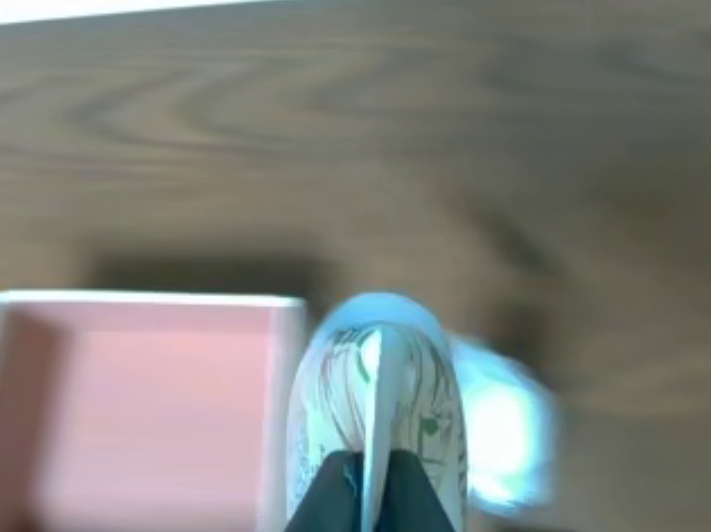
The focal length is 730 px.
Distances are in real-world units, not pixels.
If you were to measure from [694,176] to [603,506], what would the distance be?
23.6 cm

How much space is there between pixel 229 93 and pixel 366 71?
0.368ft

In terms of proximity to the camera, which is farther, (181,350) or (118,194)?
(118,194)

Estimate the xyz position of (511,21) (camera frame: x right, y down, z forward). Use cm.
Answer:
(12.4, -19.5, 57.5)

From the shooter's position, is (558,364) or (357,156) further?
(357,156)

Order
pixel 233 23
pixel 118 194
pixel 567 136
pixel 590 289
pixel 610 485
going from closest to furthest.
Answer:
pixel 610 485 → pixel 590 289 → pixel 567 136 → pixel 118 194 → pixel 233 23

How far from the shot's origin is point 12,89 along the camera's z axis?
24.34 inches

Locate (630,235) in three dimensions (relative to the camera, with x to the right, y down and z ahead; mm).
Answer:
(191, -21, 504)

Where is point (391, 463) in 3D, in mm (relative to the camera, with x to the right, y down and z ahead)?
(4, 23, 87)

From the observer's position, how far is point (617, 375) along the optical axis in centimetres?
47.5

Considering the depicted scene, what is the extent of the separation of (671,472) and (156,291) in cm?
36.8

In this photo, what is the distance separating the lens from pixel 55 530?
491 millimetres

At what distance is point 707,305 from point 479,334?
0.496 feet

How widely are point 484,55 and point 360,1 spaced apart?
0.116 meters

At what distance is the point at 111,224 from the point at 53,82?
0.151 meters

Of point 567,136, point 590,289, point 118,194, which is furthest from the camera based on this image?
point 118,194

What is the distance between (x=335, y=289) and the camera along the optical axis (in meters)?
0.520

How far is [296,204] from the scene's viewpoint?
54.7 centimetres

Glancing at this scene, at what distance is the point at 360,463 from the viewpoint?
8.8 cm

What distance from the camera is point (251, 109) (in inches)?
22.82

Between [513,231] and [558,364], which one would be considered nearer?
[558,364]

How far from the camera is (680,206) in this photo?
0.506 meters

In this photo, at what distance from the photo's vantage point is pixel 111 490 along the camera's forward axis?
1.623 ft
